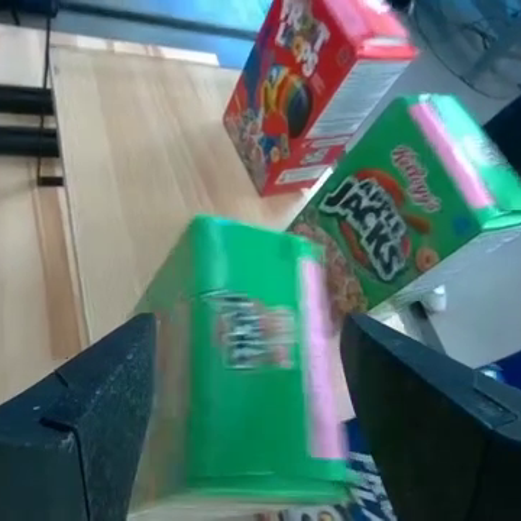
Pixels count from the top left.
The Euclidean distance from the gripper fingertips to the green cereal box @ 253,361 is 0.6 cm.
